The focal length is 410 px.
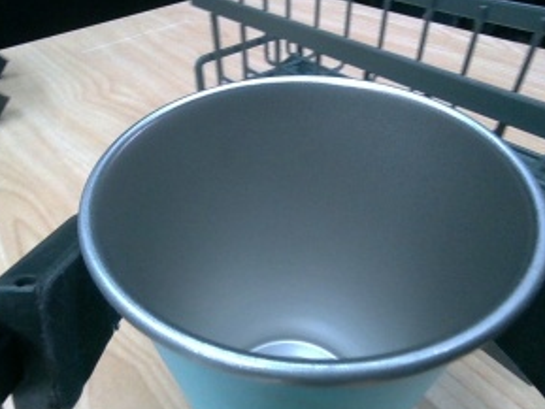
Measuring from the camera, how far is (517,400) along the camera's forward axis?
15.7 cm

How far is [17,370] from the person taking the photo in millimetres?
61

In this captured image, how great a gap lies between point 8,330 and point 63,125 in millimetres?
301

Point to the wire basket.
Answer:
[455, 85]

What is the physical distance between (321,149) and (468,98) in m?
0.056

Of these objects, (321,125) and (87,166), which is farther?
(87,166)

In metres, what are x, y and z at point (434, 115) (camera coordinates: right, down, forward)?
(0.036, -0.020, 0.094)

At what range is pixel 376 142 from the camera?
10.4 cm

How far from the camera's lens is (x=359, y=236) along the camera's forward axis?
0.118m

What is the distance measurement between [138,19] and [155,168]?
1.656 feet

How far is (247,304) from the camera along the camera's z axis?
0.440 ft

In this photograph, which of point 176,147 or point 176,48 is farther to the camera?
point 176,48

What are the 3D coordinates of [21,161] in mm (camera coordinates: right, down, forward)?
(-179, -31, 282)

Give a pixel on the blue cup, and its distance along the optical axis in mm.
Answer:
(313, 255), 130 mm

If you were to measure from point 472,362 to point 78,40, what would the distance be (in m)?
0.497

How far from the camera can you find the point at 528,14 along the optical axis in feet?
0.620

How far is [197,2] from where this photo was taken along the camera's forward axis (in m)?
0.228

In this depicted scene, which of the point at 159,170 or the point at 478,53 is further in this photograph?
the point at 478,53

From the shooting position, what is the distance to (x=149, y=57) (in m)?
0.420
